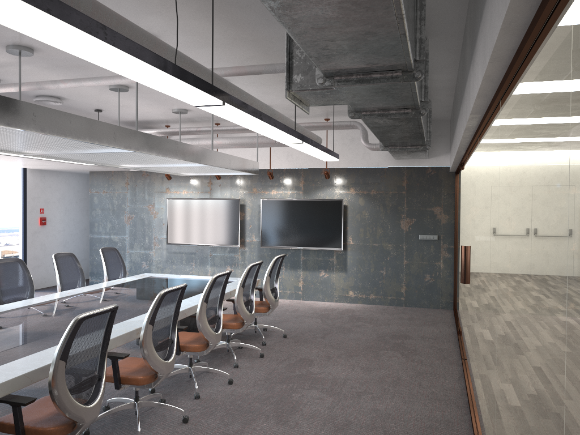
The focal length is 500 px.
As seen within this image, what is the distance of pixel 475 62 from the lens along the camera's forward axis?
118 inches

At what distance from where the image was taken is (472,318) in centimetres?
466

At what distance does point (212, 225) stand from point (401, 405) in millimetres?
6224

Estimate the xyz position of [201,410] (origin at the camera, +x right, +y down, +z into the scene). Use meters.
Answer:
(-0.78, 1.70, 4.41)

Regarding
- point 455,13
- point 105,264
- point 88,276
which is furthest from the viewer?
point 88,276

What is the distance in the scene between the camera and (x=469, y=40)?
358 centimetres

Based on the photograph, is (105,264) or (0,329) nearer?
(0,329)

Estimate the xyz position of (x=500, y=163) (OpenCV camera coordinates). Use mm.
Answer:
(1161, -298, 2772)

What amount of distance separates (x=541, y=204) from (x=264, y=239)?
26.8 feet

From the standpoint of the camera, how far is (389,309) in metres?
8.88

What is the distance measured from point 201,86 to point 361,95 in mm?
1487

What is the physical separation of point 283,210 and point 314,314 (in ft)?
7.14

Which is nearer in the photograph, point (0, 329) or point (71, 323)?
point (71, 323)

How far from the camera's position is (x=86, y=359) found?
3.25m

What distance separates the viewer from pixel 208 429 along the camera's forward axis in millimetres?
4047

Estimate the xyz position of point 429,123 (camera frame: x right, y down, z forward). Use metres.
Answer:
(1.95, -1.31, 7.04)

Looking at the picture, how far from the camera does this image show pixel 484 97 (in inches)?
115

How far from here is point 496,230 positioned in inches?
115

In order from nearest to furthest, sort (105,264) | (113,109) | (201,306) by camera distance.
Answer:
(201,306)
(105,264)
(113,109)

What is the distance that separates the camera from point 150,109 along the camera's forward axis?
8064mm

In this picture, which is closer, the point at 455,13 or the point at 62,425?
the point at 62,425

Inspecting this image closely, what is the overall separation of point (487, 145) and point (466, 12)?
1243 millimetres

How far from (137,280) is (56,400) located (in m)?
4.20
